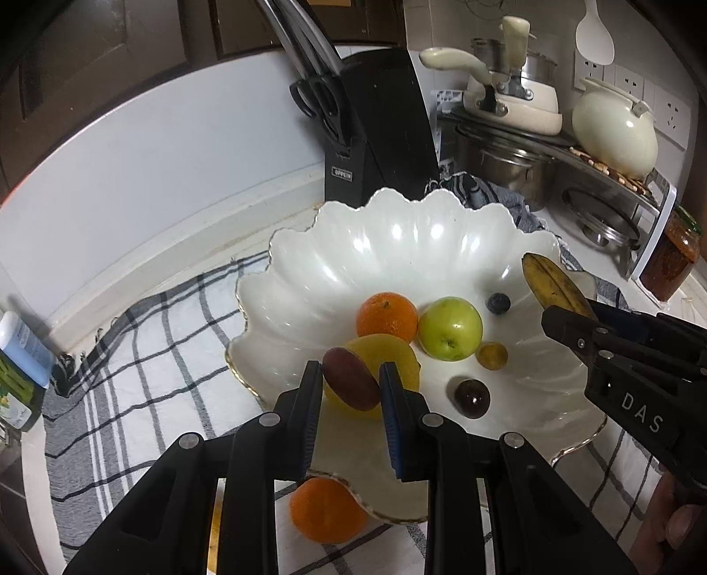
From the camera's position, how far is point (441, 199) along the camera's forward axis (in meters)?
0.264

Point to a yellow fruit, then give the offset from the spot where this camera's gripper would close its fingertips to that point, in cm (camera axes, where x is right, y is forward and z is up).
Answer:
(400,354), offset (3.0, 2.5, 0.3)

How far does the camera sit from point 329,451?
0.132 meters

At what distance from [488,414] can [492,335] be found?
2.98 inches

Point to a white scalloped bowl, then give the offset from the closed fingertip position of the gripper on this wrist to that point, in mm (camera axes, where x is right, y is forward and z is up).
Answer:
[398,248], offset (50, 146, 89)

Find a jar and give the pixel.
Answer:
[670, 261]

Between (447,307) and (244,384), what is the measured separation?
0.464 ft

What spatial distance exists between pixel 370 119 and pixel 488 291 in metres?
0.220

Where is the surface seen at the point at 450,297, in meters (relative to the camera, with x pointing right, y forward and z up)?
(0.073, 0.189, 0.002)

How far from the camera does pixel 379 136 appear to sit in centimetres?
27.0

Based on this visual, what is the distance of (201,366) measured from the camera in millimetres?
227

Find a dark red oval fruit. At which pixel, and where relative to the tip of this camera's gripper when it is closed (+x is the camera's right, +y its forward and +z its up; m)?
(351, 385), offset (0.001, -0.017, -0.002)

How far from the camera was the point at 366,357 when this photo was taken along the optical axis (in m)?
0.153

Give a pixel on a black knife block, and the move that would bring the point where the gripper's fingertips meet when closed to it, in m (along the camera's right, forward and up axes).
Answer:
[376, 128], offset (0.029, 0.130, 0.226)

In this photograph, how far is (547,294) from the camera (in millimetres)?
134

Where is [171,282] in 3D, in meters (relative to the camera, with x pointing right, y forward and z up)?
(-0.244, 0.313, 0.024)

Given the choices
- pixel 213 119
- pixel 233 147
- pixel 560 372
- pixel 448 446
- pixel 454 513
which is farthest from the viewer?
pixel 233 147

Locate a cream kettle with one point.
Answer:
[614, 128]

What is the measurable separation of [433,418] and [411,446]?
0.038 feet

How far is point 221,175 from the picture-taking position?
0.307 meters

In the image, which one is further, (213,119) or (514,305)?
(213,119)

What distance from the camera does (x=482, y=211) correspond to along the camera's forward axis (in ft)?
0.825
